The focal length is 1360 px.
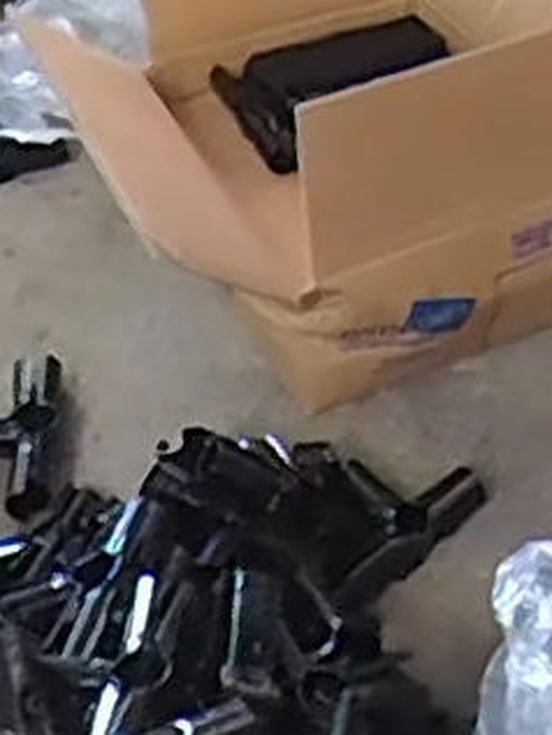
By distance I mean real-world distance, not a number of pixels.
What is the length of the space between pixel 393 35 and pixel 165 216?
42.5 centimetres

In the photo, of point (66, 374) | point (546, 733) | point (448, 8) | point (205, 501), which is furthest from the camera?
point (448, 8)

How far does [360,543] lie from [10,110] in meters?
0.544

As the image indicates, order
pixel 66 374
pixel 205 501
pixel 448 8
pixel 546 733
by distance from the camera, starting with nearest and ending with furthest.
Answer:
pixel 546 733, pixel 205 501, pixel 66 374, pixel 448 8

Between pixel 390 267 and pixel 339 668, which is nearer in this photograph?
pixel 339 668

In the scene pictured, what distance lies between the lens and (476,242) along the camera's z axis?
0.985m

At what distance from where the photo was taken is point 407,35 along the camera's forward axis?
125.4cm

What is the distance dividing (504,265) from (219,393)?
24.1 cm

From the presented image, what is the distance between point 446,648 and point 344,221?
0.955ft

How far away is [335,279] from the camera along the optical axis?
961 mm

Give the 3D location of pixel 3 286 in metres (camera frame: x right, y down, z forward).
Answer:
(-0.225, -0.068, 1.126)

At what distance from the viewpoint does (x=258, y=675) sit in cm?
71.0

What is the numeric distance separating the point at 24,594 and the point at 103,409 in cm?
25.1

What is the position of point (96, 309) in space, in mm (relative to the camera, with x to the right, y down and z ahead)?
(-150, -49, 1133)

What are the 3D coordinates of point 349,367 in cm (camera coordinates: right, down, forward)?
(5.5, -0.1, 102.3)

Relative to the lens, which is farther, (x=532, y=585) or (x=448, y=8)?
(x=448, y=8)

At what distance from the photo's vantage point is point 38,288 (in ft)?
3.706

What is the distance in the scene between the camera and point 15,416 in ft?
3.293

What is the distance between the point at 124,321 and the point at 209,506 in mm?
284

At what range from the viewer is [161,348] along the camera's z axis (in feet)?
3.636

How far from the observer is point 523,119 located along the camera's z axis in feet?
3.124

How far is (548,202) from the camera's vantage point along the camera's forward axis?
1.016 meters
